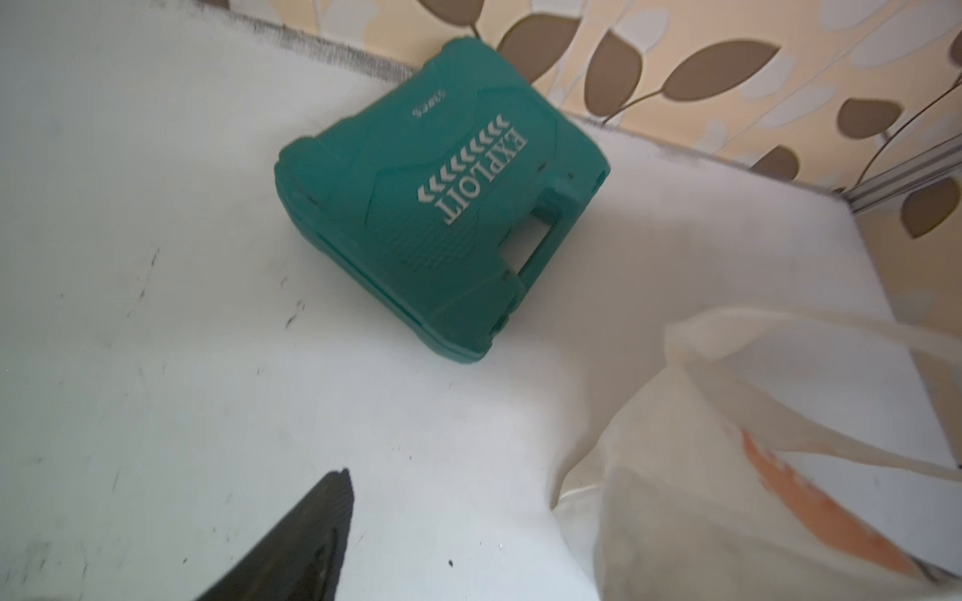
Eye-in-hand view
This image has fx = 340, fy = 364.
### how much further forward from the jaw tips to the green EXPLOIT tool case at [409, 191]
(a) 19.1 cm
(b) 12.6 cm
(a)

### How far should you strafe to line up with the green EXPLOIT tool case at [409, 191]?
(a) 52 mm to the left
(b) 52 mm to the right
(a)

